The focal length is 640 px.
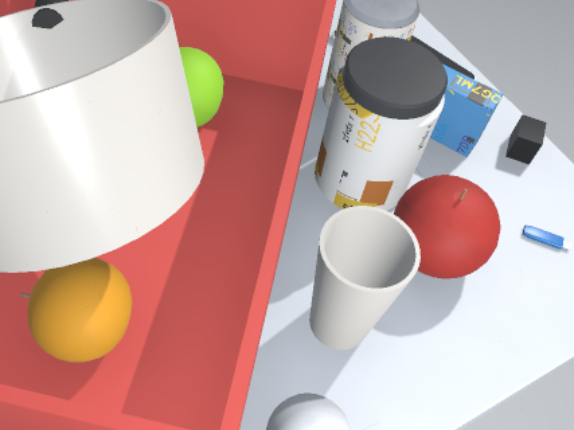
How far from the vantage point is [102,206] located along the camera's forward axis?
0.327 m

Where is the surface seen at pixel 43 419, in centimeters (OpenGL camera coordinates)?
(-12.8, -10.8, -33.5)

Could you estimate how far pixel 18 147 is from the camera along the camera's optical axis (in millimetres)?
295

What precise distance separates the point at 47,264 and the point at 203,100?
25.7 centimetres

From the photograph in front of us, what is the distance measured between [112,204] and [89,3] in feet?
0.541

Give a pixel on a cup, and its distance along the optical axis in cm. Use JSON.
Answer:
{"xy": [366, 262], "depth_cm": 47.4}

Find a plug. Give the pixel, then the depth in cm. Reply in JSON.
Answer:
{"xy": [546, 238], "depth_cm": 57.1}

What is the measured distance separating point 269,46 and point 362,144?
172 mm

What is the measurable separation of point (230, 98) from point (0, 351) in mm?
312

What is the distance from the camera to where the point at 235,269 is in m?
0.518

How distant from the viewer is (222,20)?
594 mm

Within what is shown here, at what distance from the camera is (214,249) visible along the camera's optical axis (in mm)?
527

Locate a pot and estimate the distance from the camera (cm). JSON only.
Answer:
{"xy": [50, 143], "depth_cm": 29.9}

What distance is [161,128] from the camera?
1.115ft

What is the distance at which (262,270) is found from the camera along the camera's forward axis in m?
0.385

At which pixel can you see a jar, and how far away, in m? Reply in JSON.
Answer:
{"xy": [379, 122], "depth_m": 0.473}

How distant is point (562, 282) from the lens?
552 mm

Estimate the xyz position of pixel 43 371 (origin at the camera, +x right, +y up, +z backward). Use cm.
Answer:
(-17.3, -11.1, -45.1)
